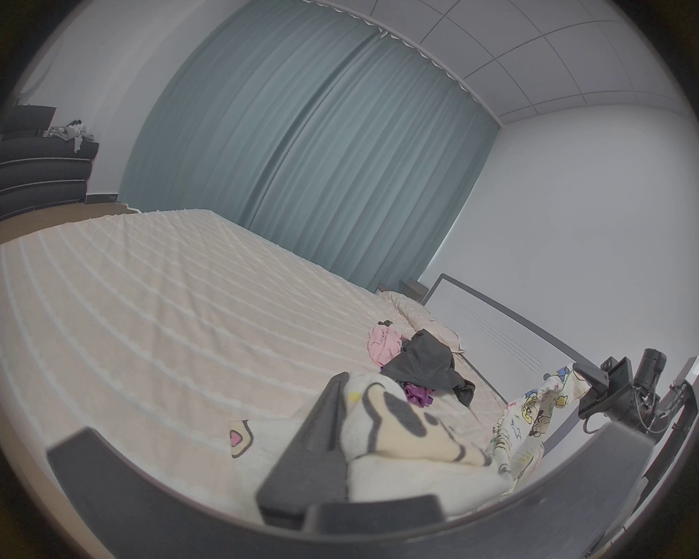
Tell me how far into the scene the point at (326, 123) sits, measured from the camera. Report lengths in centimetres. 129
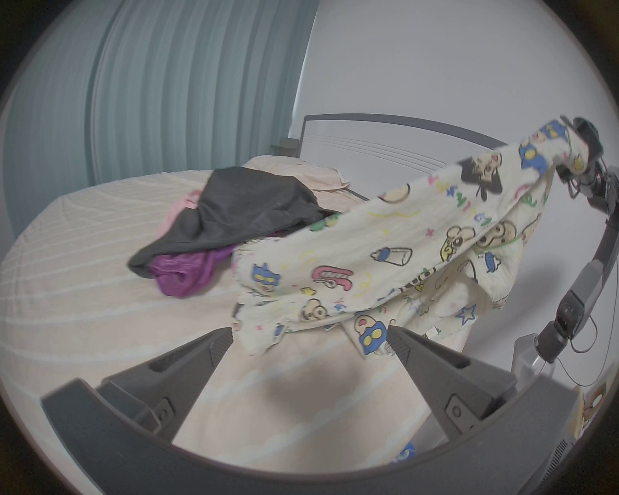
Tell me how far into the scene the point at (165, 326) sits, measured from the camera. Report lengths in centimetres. 17
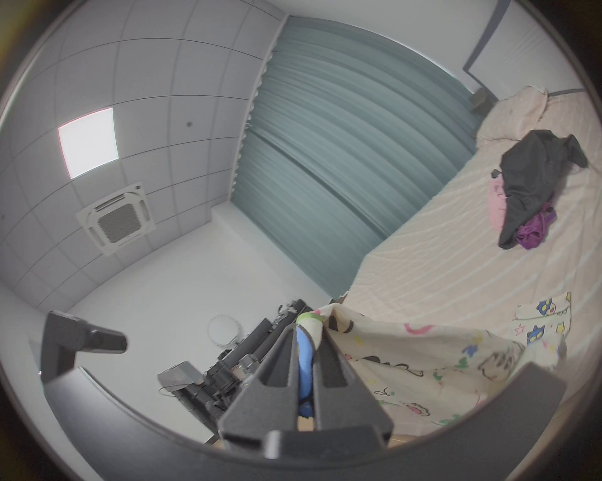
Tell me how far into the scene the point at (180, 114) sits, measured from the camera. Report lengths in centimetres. 126
